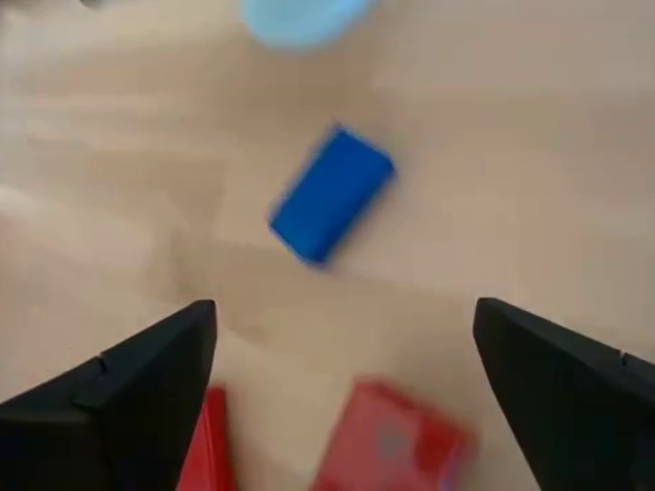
i need the depth for the blue block at column 330, row 194
0.210 m.

Depth to pixel column 329, row 338, please.
0.209 m.

Quick sanity check: pixel column 33, row 304 more than 0.2 m out from the camera? Yes or no?
Yes.

Is pixel column 620, row 236 nearer to the camera than pixel column 618, row 458, or the other way round?
Pixel column 618, row 458.

distance from camera to pixel column 459, row 426?
0.174 m.

Tell me how far it is between the blue block at column 330, row 194 and pixel column 569, row 291.
0.106 m.

Pixel column 613, row 130 is how far from the camera?
0.174 m.

Depth to pixel column 569, row 291, please.
0.168 m.

